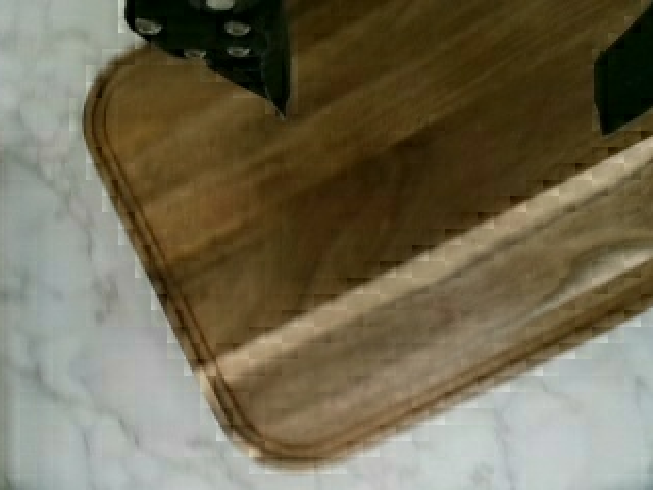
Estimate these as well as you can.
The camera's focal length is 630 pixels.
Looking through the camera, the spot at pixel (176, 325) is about forty centimetres away.
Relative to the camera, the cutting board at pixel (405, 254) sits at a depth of thirty-nine centimetres.
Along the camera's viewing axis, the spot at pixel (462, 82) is forty-one centimetres out.
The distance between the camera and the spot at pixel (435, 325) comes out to thirty-nine centimetres.
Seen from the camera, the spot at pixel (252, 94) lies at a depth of forty-two centimetres.
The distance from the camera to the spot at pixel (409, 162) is forty centimetres.
